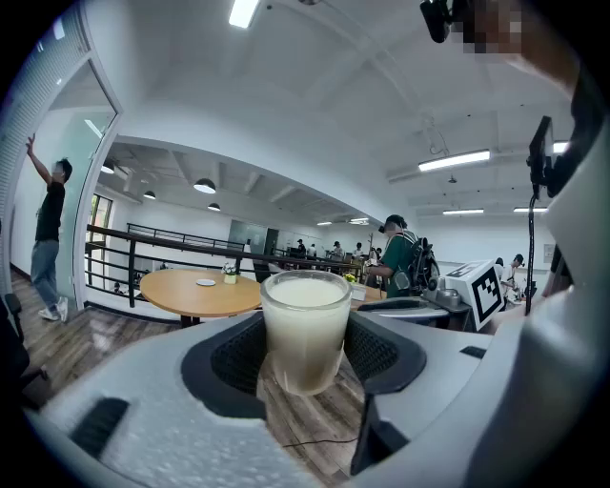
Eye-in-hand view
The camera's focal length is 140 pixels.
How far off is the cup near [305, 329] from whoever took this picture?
7.5 cm
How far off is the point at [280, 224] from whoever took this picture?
814.0 cm
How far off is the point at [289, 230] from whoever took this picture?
828.9 cm
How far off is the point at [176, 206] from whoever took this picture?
556.8 cm
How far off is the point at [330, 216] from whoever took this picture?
753.1 cm
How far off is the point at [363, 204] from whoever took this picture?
308.6 cm
